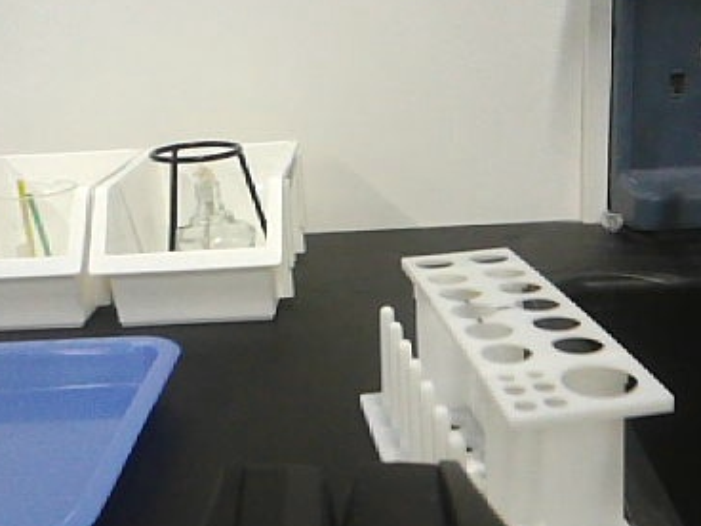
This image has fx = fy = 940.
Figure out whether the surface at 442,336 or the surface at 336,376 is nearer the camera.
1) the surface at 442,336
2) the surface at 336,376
1) the surface at 442,336
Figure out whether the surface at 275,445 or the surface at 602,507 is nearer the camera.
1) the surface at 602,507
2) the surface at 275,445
1) the surface at 602,507
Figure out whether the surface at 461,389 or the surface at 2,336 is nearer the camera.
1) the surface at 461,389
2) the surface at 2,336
1) the surface at 461,389
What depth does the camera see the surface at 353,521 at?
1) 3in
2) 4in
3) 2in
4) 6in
2) 4in
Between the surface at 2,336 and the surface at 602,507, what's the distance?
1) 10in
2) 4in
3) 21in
3) 21in
